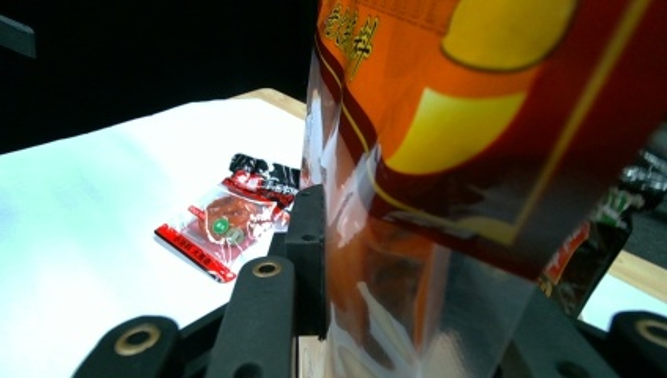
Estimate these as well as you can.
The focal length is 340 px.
Say which is nearer to the lens: the bag at x=472, y=118 or the spot at pixel x=252, y=292. Answer in a sentence.
Answer:
The bag at x=472, y=118 is nearer.
Say which is nearer to the lens: the spot at pixel x=534, y=347 or the spot at pixel x=104, y=309. Answer in a sentence.
Answer:
The spot at pixel x=534, y=347 is nearer.
Say which is nearer to the lens: the spot at pixel x=265, y=290 or the spot at pixel x=189, y=202. Answer in a sentence.
Answer:
The spot at pixel x=265, y=290 is nearer.
Say which is nearer to the lens: the spot at pixel x=180, y=205 or the spot at pixel x=538, y=307. Answer in a sentence.
Answer:
The spot at pixel x=538, y=307 is nearer.
